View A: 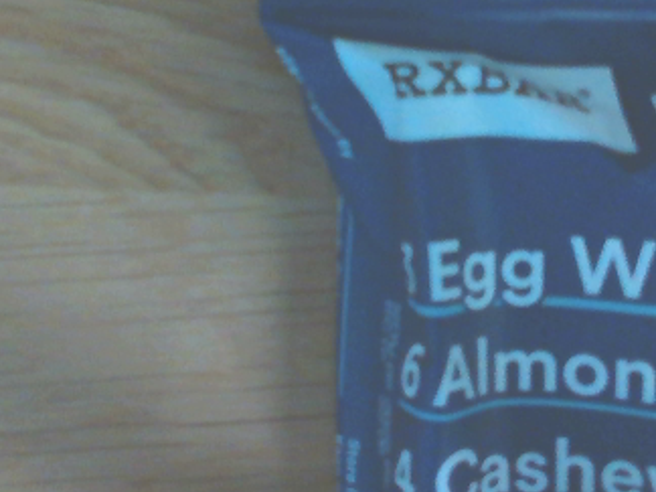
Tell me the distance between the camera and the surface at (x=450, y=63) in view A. roughly 13.4 cm
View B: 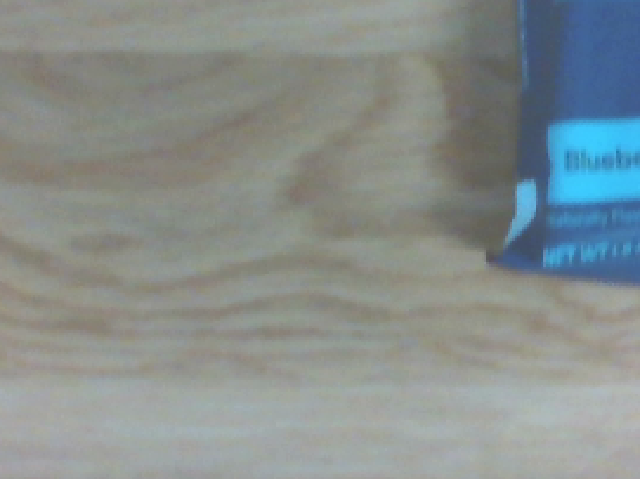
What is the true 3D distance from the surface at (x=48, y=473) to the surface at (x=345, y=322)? roughly 5.2 cm
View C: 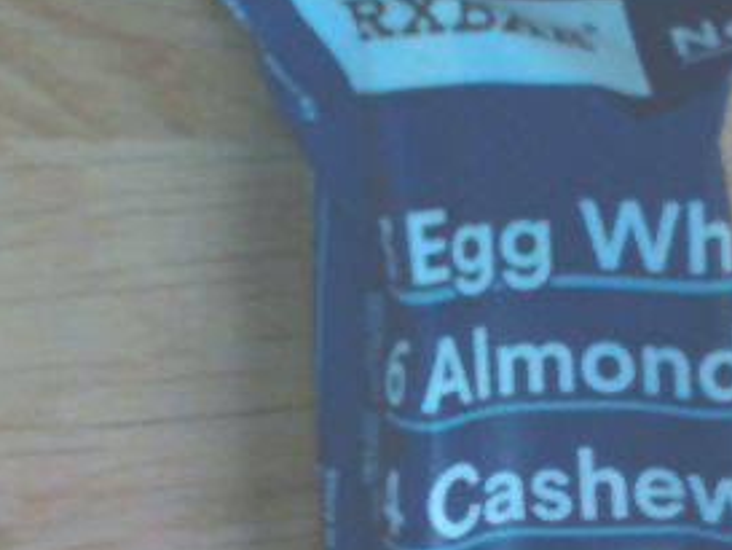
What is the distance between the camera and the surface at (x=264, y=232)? roughly 16.0 cm
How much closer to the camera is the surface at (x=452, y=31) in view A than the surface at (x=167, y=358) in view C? 2.5 cm
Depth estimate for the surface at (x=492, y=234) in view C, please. roughly 14.1 cm
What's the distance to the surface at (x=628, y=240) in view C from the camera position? roughly 14.0 cm
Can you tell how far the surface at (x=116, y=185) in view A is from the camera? roughly 14.5 cm
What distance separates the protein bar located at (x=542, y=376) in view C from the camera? roughly 14.4 cm
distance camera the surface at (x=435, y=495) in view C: roughly 14.1 cm
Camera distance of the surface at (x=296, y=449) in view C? roughly 16.3 cm
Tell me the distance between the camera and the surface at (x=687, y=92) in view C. roughly 13.9 cm
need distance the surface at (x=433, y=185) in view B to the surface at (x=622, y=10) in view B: roughly 4.0 cm
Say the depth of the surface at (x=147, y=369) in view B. roughly 22.3 cm
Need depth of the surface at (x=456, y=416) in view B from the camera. roughly 22.6 cm
